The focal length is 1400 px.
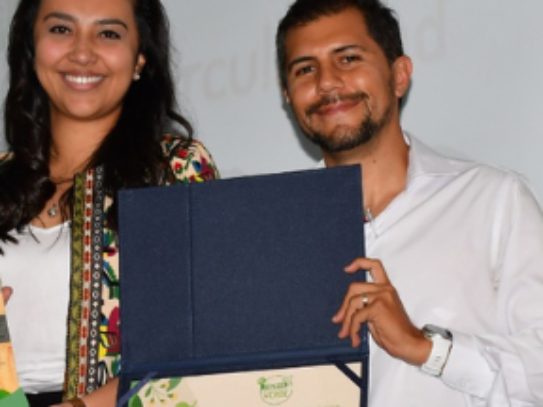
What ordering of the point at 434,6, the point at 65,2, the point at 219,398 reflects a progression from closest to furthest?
the point at 219,398 < the point at 65,2 < the point at 434,6

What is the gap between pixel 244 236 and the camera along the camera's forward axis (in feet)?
7.06

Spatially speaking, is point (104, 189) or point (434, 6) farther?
point (434, 6)

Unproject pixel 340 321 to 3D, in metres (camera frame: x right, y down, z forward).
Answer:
(0.10, 0.18, 2.11)

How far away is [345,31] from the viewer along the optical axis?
2419mm

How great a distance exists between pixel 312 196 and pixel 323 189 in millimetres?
21

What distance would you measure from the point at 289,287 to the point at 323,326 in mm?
79

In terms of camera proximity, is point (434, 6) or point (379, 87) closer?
point (379, 87)

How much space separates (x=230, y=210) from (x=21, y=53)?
0.63m

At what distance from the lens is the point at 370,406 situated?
2269mm

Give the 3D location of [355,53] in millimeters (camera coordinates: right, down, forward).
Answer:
(143, -256, 2406)

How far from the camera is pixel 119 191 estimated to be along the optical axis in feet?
7.13

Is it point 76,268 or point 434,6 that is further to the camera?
point 434,6

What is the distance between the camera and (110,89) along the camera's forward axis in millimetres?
2444

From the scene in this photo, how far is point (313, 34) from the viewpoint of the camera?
2.43m

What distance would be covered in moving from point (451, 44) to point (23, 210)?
3.41 ft

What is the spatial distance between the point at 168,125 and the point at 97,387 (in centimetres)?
55

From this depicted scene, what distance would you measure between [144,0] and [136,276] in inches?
24.6

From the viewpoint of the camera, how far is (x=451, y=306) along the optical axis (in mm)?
2271

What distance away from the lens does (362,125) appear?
2361 mm

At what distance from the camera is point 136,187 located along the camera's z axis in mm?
2298

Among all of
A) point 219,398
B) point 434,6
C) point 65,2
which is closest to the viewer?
point 219,398

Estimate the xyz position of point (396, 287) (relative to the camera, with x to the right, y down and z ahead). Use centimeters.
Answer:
(20, 14, 230)
